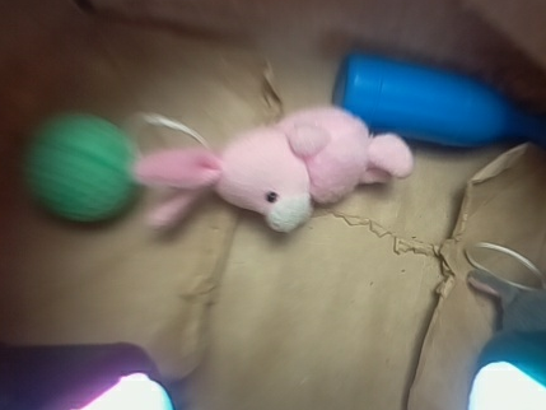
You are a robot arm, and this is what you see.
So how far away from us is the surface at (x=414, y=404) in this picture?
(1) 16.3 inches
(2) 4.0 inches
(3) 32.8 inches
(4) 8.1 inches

(4)

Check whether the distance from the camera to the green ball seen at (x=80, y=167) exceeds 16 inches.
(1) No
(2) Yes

(1)

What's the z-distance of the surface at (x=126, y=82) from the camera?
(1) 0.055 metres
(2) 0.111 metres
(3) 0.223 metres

(3)

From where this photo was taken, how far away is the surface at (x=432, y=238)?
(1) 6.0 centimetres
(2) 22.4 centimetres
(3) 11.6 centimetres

(2)

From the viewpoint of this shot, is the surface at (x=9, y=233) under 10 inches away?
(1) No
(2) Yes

(2)

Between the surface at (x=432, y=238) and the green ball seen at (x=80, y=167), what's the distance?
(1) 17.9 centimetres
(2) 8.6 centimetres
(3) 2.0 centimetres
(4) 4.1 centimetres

(1)

